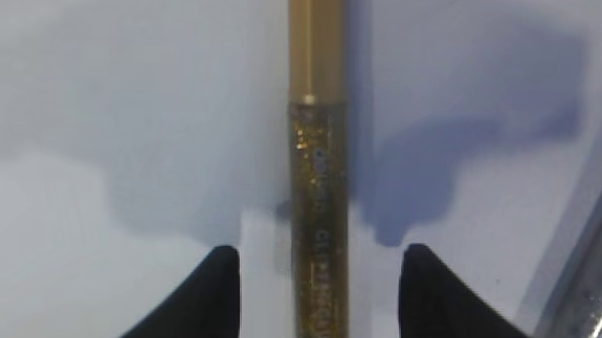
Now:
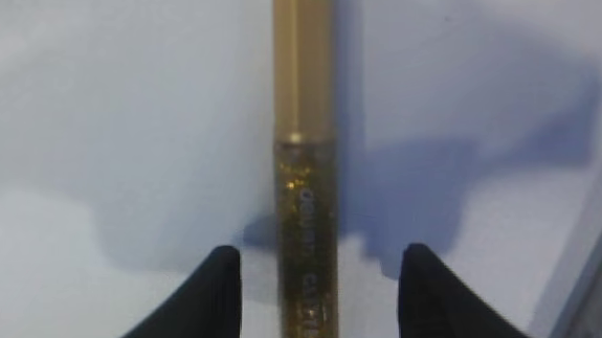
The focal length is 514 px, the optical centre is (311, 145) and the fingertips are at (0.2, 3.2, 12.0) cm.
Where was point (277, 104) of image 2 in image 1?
[292, 68]
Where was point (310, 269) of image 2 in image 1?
[322, 226]
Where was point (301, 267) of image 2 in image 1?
[314, 223]
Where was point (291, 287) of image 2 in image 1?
[305, 243]
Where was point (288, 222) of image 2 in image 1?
[302, 181]
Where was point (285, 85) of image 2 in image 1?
[299, 49]
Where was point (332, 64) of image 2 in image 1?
[343, 30]
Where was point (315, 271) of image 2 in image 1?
[327, 228]
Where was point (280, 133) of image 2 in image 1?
[294, 95]
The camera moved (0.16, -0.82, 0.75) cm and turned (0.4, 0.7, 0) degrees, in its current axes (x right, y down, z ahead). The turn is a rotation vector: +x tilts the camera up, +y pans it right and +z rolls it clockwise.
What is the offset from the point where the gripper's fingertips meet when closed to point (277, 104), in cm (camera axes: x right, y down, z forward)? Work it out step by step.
In image 1: (292, 68)
Lens distortion: small
Without the rotation = (292, 68) rotated by (-0.4, -0.7, 0) degrees = (286, 72)
Shift in y = 72 - 104 = -32 px
Pixels from centre = 72 - 145 = -73 px
Depth = (focal length · move down - pixels from centre · move ahead) / shift = (514 · (-0.82) - (-73) · 0.75) / (-32) = (-421.48 - (-54.75)) / (-32) = -366.73 / (-32) = 11.5 cm
Right of the camera = (x - centre x) · depth / focal length = (277 - 311) · 11.5 / 514 = -0.8 cm
Down from the camera = (y - centre y) · depth / focal length = (104 - 145) · 11.5 / 514 = -0.9 cm
Offset = (right, down, depth) - fingertips = (-0.8, -0.9, 11.5) - (0.2, 3.2, 12.0) = (-1.0, -4.1, -0.5) cm
Is that point where the fingertips would close? no
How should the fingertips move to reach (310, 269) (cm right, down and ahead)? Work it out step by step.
In image 1: (322, 226)
Lens distortion: small
Without the rotation = (322, 226) rotated by (-0.4, -0.7, 0) degrees = (316, 230)
Shift in y = 230 - 269 = -39 px
Pixels from centre = 230 - 145 = 85 px
Depth = (focal length · move down - pixels from centre · move ahead) / shift = (514 · (-0.82) - 85 · 0.75) / (-39) = (-421.48 - 63.75) / (-39) = -485.23 / (-39) = 12.4 cm
Right of the camera = (x - centre x) · depth / focal length = (310 - 311) · 12.4 / 514 = 0.0 cm
Down from the camera = (y - centre y) · depth / focal length = (269 - 145) · 12.4 / 514 = 3.0 cm
Offset = (right, down, depth) - fingertips = (0.0, 3.0, 12.4) - (0.2, 3.2, 12.0) = (-0.2, -0.2, 0.4) cm
Is that point where the fingertips would close? yes
